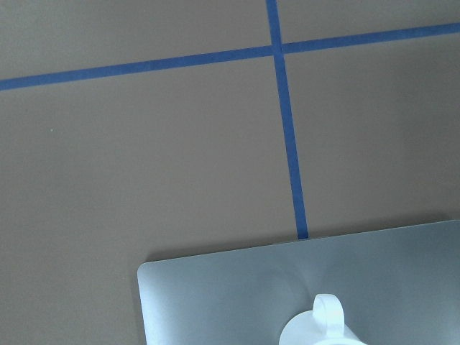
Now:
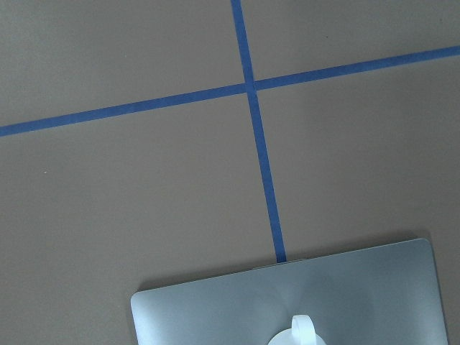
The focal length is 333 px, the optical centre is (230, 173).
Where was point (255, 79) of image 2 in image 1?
[283, 41]
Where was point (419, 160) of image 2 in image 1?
[454, 136]
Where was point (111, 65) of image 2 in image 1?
[129, 18]
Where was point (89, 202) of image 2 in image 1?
[98, 165]
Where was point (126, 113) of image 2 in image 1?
[142, 71]
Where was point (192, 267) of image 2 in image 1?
[206, 240]
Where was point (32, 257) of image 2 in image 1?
[33, 222]
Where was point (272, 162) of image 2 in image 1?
[297, 131]
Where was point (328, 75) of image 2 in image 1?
[361, 40]
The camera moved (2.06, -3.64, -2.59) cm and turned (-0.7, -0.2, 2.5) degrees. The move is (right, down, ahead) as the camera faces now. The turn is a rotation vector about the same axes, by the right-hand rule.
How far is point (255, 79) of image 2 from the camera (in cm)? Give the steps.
In image 1: (283, 41)
Lens distortion: small
Corrected for the turn = (283, 41) rotated by (0.7, 0.2, -2.5) degrees = (279, 34)
Parallax in y = 34 - 79 = -45 px
Pixels from centre = 34 - 173 = -139 px
Depth = (focal length * move down - pixels from centre * move ahead) / parallax = (333 * (-3.64) - (-139) * (-2.59)) / (-45) = (-1212.12 - 360.01) / (-45) = -1572.13 / (-45) = 34.9 cm
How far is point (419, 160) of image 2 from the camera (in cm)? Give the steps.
In image 1: (454, 136)
Lens distortion: small
Corrected for the turn = (454, 136) rotated by (0.7, 0.2, -2.5) degrees = (454, 122)
Parallax in y = 122 - 160 = -38 px
Pixels from centre = 122 - 173 = -51 px
Depth = (focal length * move down - pixels from centre * move ahead) / parallax = (333 * (-3.64) - (-51) * (-2.59)) / (-38) = (-1212.12 - 132.09) / (-38) = -1344.21 / (-38) = 35.4 cm
